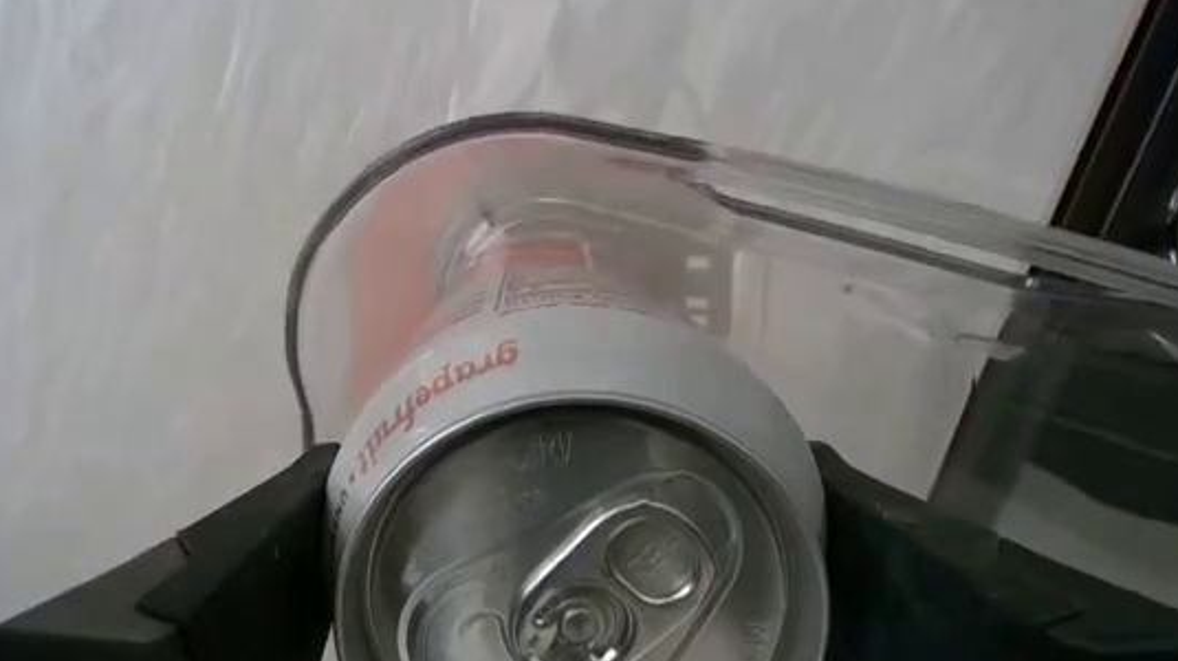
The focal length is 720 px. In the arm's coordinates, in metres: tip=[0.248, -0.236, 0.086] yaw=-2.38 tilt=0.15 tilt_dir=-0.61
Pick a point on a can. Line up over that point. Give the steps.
Can: at (580, 591)
Spot straight below the gripper: (575, 484)
Gap right in the picture ≈ -0.001 m
Gap up in the picture ≈ -0.001 m
Picture right, in the arm's axes = (cos(yaw), sin(yaw)) = (cos(-2.38), sin(-2.38)) = (-0.724, -0.690)
Picture up, in the arm's axes = (-sin(yaw), cos(yaw)) = (0.690, -0.724)
Move = gap right × picture right + gap up × picture up = -0.001 × (-0.724, -0.690) + (-0.001) × (0.690, -0.724) = (0.000, 0.001) m
Target = tip + move = (0.248, -0.236) + (0.000, 0.001) = (0.248, -0.235) m
Length of the move = √(0.000² + 0.001²) = 0.001 m
Lined up before moving (within 0.02 m)? 0.001 < 0.02, so yes
